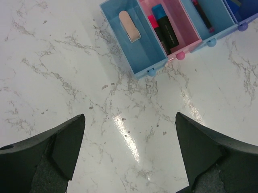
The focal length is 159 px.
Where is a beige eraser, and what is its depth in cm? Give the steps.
Location: (130, 26)
Opposite edges: (121, 11), (137, 40)
Span in the image = √((137 - 121)² + (40 - 11)²) = 33 px
True span ≈ 7.0 cm
Depth = focal length · true span / span in the image = 159 · 7.0 / 33 = 33.7 cm
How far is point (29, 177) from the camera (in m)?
0.069
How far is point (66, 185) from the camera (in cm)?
10.7
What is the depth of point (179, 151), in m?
0.380
